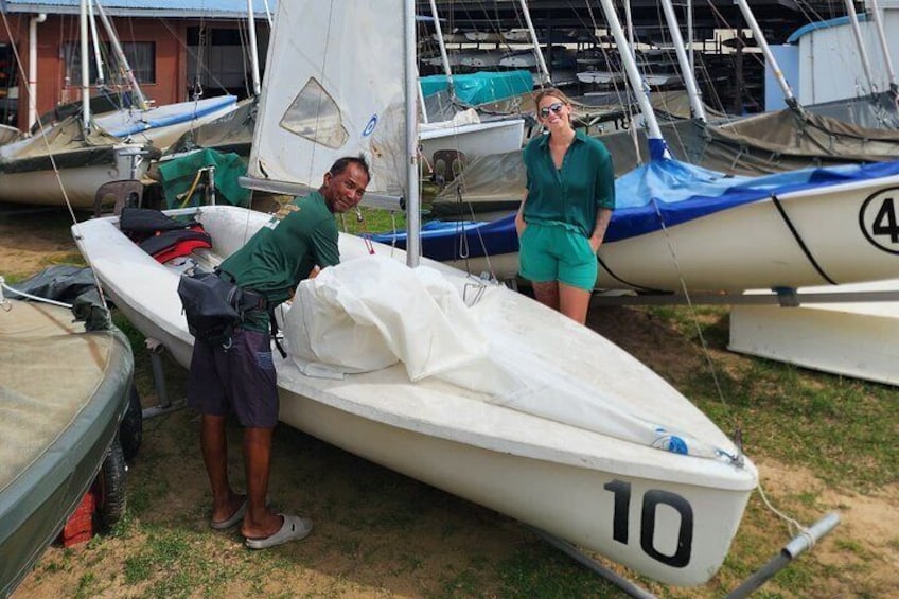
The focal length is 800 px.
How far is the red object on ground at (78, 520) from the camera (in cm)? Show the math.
Edge pixels: (95, 497), (63, 546)
Real size ≈ 25.0 cm
Size in the image = sqrt((95 - 63)^2 + (546 - 497)^2) = 59 px
Distance from the camera = focal length * real size / size in the image = 800 * 25.0 / 59 = 339.0 cm
